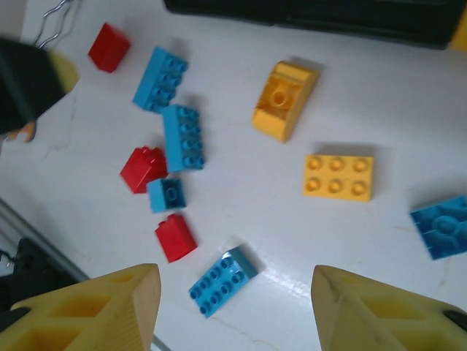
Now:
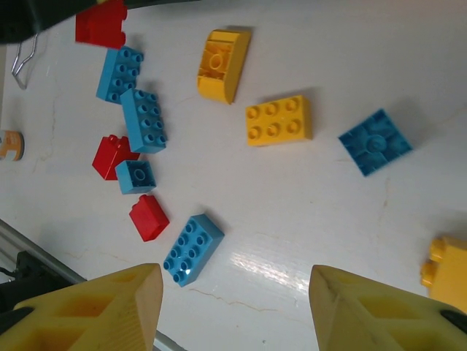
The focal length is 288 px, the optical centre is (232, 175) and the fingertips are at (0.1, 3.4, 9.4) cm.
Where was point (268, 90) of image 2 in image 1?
[329, 137]
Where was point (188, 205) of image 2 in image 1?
[221, 234]
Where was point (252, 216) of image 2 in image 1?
[290, 261]
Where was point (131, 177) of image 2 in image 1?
[164, 198]
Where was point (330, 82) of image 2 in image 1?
[401, 146]
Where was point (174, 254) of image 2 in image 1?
[203, 285]
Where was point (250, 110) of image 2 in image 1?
[312, 159]
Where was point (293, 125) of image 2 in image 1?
[359, 187]
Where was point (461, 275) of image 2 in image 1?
out of view
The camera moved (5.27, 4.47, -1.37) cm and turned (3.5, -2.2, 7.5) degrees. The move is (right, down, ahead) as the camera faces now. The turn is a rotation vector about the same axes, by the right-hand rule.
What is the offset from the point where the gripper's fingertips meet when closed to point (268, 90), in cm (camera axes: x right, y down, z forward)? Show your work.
In image 1: (329, 137)
Lens distortion: small
With the camera's turn undone = (329, 137) rotated by (-3.5, 2.2, -7.5) degrees = (336, 141)
Shift in x = 336 - 268 = 68 px
Pixels from centre = 336 - 232 = 104 px
Depth = (focal length · move right - pixels from centre · move ahead) / shift = (288 · 5.27 - 104 · (-1.37)) / 68 = (1517.76 - (-142.48)) / 68 = 1660.24 / 68 = 24.4 cm
Right of the camera = (x - centre x) · depth / focal length = (268 - 232) · 24.4 / 288 = 3.0 cm
Down from the camera = (y - centre y) · depth / focal length = (90 - 175) · 24.4 / 288 = -7.2 cm
Offset = (right, down, depth) - fingertips = (3.0, -7.2, 24.4) - (0.1, 3.4, 9.4) = (2.9, -10.6, 15.0) cm
Would the fingertips close on that exact spot? no
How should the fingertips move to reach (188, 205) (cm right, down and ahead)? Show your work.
In image 1: (221, 234)
Lens distortion: small
With the camera's turn undone = (221, 234) rotated by (-3.5, 2.2, -7.5) degrees = (241, 253)
Shift in x = 241 - 188 = 53 px
Pixels from centre = 241 - 232 = 9 px
Depth = (focal length · move right - pixels from centre · move ahead) / shift = (288 · 5.27 - 9 · (-1.37)) / 53 = (1517.76 - (-12.33)) / 53 = 1530.09 / 53 = 28.9 cm
Right of the camera = (x - centre x) · depth / focal length = (188 - 232) · 28.9 / 288 = -4.4 cm
Down from the camera = (y - centre y) · depth / focal length = (205 - 175) · 28.9 / 288 = 3.0 cm
Offset = (right, down, depth) - fingertips = (-4.4, 3.0, 28.9) - (0.1, 3.4, 9.4) = (-4.5, -0.4, 19.5) cm
Would the fingertips close on that exact spot? no
